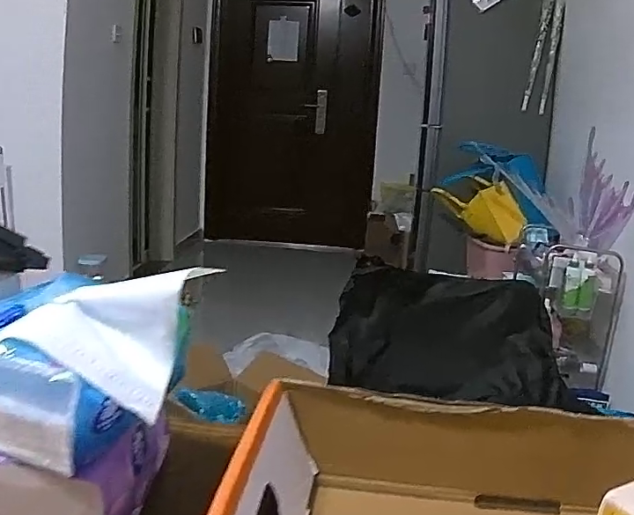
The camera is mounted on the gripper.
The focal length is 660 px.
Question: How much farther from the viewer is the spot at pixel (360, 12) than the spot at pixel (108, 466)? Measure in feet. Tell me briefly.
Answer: Something like 13.3 feet.

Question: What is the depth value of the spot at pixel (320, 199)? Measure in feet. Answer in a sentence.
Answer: I'd estimate 15.3 feet.

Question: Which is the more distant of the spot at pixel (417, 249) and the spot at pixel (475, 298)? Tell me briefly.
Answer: Looks like the spot at pixel (417, 249).

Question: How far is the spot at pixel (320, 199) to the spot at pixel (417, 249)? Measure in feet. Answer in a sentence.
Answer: My estimate is 5.8 feet.

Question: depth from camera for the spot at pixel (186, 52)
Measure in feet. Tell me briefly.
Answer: 13.3 feet or so.

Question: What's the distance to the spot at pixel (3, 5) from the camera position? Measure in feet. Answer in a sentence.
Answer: That's 7.6 feet.

